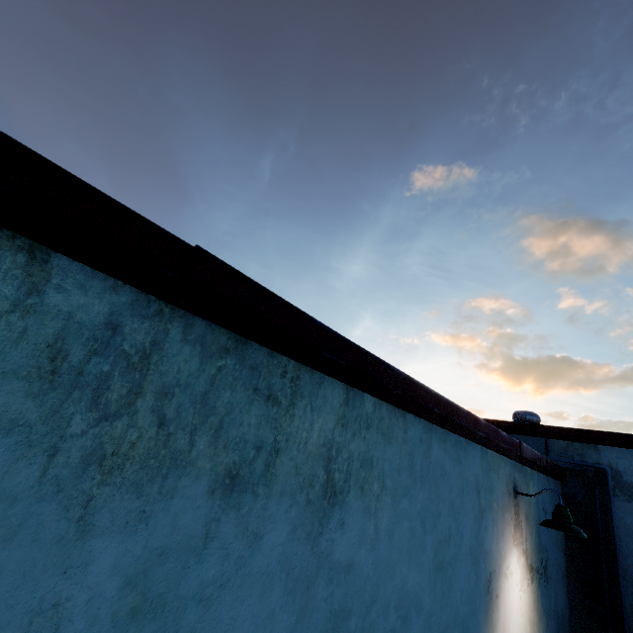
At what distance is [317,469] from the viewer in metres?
1.89

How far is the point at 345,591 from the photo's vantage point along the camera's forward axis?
6.33 ft

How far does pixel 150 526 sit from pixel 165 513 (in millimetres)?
62

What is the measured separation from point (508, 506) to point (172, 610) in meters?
4.33

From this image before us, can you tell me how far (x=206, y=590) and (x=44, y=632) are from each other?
559 mm

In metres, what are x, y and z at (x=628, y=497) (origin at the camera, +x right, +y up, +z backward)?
(5.51, -3.19, -5.59)

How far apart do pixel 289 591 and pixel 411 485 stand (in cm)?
130

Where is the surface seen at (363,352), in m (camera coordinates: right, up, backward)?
(0.33, -0.25, -2.20)

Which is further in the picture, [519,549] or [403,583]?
[519,549]

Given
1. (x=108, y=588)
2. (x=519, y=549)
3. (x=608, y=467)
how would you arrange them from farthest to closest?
(x=608, y=467) → (x=519, y=549) → (x=108, y=588)

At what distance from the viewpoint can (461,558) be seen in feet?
9.87

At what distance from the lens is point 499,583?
11.7ft

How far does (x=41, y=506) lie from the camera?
3.40 ft

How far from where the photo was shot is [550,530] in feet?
17.4

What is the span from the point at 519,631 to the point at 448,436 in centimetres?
294

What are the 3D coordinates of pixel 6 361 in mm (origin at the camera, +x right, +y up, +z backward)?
(-1001, -145, -1021)

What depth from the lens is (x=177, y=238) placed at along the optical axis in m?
1.38

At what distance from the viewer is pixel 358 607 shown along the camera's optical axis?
199cm

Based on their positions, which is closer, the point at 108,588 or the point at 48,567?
the point at 48,567

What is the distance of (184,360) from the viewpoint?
1.42 metres

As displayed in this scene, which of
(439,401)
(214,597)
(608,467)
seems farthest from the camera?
(608,467)

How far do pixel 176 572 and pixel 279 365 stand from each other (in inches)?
38.6

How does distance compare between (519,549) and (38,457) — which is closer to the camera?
(38,457)
